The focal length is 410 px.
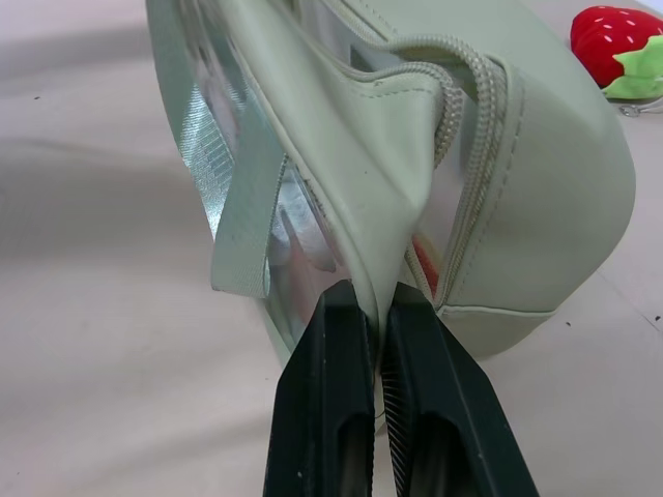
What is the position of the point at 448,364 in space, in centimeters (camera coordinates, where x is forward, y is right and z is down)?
(6.6, 2.0, 1.9)

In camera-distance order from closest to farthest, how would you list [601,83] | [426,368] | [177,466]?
[426,368] < [177,466] < [601,83]

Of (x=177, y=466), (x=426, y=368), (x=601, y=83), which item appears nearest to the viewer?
(x=426, y=368)

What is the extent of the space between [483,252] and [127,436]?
0.16 meters

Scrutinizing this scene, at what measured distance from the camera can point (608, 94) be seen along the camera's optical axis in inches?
13.62

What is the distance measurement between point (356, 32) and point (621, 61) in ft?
1.12

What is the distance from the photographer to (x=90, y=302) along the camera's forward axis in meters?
0.21

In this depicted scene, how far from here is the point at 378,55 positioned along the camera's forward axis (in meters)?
0.10

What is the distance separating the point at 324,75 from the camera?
0.09m

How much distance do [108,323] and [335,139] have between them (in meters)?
0.17

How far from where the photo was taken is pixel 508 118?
0.08 meters

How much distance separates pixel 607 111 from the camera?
0.09m

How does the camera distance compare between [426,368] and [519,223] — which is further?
[519,223]

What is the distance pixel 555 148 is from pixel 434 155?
24 millimetres

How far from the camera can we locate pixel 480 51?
79 millimetres

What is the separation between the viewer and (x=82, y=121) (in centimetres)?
28.8

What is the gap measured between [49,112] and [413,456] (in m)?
0.34

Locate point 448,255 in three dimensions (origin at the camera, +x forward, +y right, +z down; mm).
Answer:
(96, 29, 1)

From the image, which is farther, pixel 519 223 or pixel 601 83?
pixel 601 83

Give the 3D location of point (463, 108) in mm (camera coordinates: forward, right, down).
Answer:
(82, 28, -28)

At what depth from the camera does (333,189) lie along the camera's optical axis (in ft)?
0.26

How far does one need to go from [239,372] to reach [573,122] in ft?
0.54
